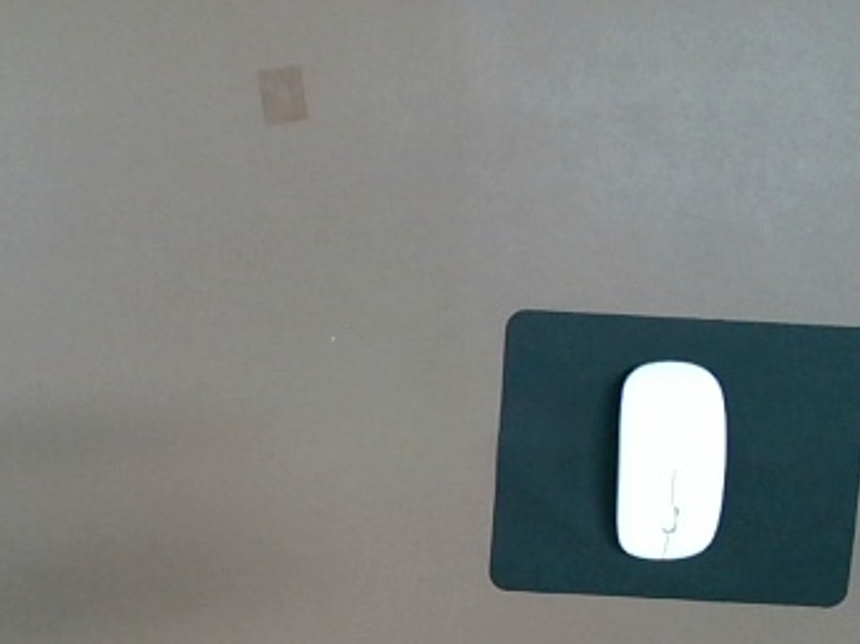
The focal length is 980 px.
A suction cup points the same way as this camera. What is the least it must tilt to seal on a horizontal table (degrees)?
5°
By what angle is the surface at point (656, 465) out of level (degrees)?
3°
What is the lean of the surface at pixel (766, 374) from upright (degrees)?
89°
